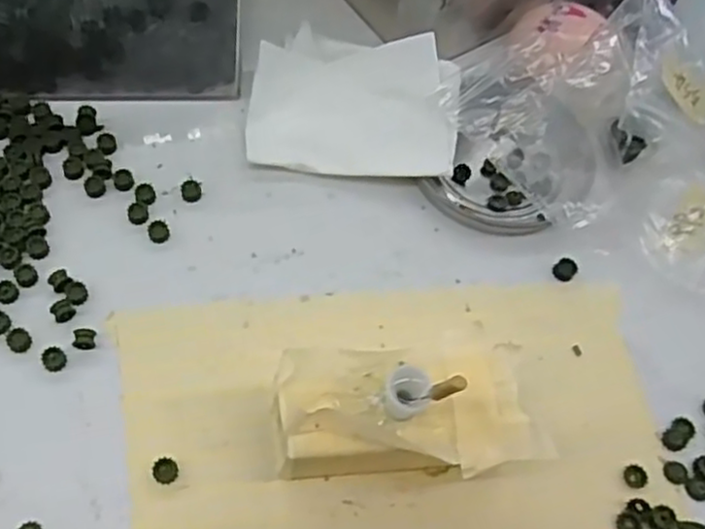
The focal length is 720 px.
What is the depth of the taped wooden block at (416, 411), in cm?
24.7
